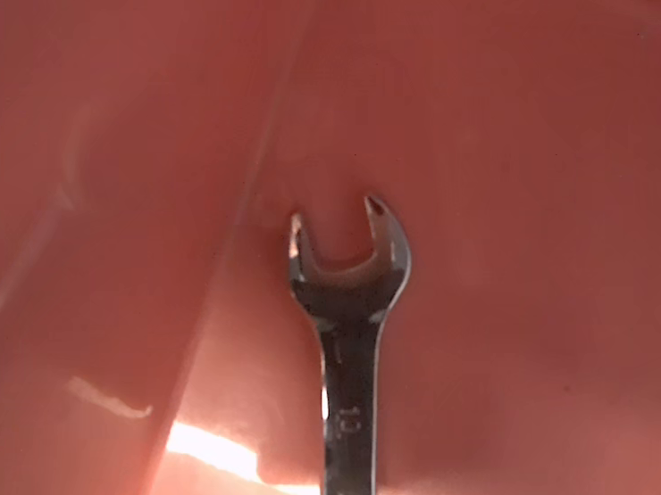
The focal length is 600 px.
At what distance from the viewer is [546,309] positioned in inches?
3.90

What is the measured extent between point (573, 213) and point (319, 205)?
4.2cm

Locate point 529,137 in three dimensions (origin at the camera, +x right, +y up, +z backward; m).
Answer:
(0.032, 0.016, -0.099)

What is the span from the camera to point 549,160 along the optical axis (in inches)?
3.90

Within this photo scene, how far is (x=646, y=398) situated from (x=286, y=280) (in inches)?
2.59

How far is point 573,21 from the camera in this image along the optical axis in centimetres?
9.5

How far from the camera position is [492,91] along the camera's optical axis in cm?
9.6

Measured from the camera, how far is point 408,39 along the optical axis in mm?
95

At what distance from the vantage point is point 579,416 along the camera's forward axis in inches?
4.01

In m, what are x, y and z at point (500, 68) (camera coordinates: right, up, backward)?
(0.027, 0.026, -0.096)

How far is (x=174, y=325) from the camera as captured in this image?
3.77 inches

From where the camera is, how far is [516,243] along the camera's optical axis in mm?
98

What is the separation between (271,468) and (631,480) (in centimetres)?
6.5

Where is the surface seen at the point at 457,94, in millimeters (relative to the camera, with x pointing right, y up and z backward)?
(20, 22, -96)

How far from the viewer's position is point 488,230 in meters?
0.097
